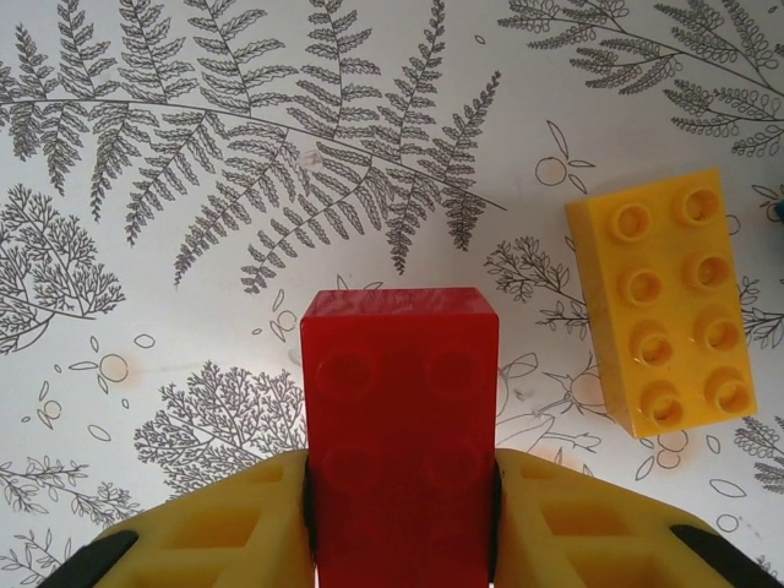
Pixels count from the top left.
Question: How long is the yellow-orange brick at [668, 306] at its longest point (cm)? A rough figure will do.
Answer: It comes to about 6 centimetres.

Question: What's farther from the viewpoint: the yellow-orange brick at [668, 306] or the red brick at [402, 404]?
Answer: It would be the yellow-orange brick.

